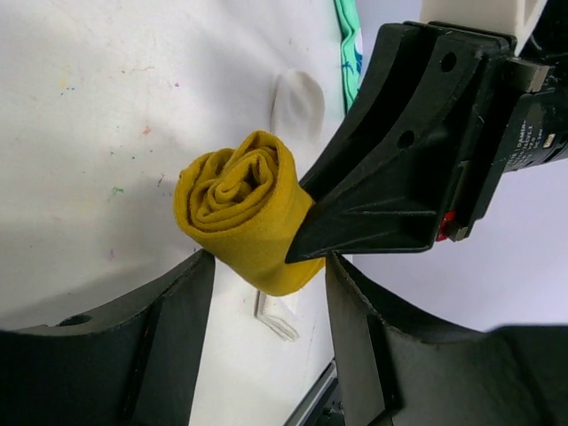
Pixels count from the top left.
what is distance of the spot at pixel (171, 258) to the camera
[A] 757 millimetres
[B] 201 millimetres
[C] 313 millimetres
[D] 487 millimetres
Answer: [B] 201 millimetres
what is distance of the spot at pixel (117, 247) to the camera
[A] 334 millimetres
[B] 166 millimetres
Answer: [B] 166 millimetres
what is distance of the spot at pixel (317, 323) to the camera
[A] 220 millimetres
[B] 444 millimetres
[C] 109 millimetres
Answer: [B] 444 millimetres
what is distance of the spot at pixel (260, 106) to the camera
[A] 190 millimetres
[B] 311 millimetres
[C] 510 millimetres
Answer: [B] 311 millimetres
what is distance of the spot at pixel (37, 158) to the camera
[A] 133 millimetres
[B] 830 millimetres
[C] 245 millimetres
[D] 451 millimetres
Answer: [A] 133 millimetres
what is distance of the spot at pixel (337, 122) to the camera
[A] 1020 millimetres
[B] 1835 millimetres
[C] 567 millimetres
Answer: [C] 567 millimetres
